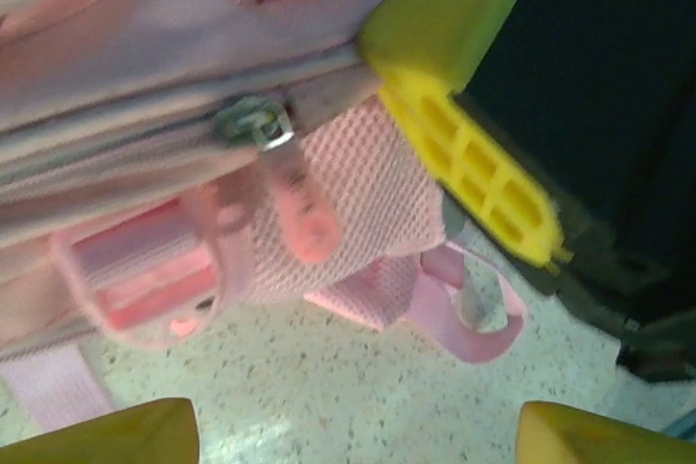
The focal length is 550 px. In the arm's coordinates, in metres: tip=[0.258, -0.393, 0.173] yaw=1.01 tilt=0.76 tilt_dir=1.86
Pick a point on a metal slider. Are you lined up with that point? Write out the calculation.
Metal slider: pixel (256, 123)
Where the gripper would land if it went straight down: (155, 332)
Offset right in the image ≈ -0.008 m, ignoring height (the point only appears right of the landing spot because of the viewpoint)
Offset up in the image ≈ 0.058 m
Image right, in the arm's axes = (cos(yaw), sin(yaw)) = (cos(1.01), sin(1.01)) = (0.532, 0.847)
Image up, in the arm's axes = (-sin(yaw), cos(yaw)) = (-0.847, 0.532)
Move = offset right × image right + offset up × image up = -0.008 × (0.532, 0.847) + 0.058 × (-0.847, 0.532) = (-0.053, 0.024) m
Goal = tip + move = (0.258, -0.393) + (-0.053, 0.024) = (0.205, -0.369) m
Distance to move = √((-0.053)² + 0.024²) = 0.058 m
Lined up (within 0.02 m)? 0.058 ≥ 0.02, so no
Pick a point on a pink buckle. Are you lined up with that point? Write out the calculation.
Pink buckle: pixel (150, 293)
Where the gripper would land if it went straight down: (155, 332)
Offset right in the image ≈ -0.023 m
Offset up in the image ≈ 0.021 m
Image right, in the arm's axes = (cos(yaw), sin(yaw)) = (cos(1.01), sin(1.01)) = (0.532, 0.847)
Image up, in the arm's axes = (-sin(yaw), cos(yaw)) = (-0.847, 0.532)
Move = offset right × image right + offset up × image up = -0.023 × (0.532, 0.847) + 0.021 × (-0.847, 0.532) = (-0.030, -0.008) m
Goal = tip + move = (0.258, -0.393) + (-0.030, -0.008) = (0.228, -0.401) m
Distance to move = √((-0.030)² + (-0.008)²) = 0.031 m
Lined up (within 0.02 m)? 0.031 ≥ 0.02, so no
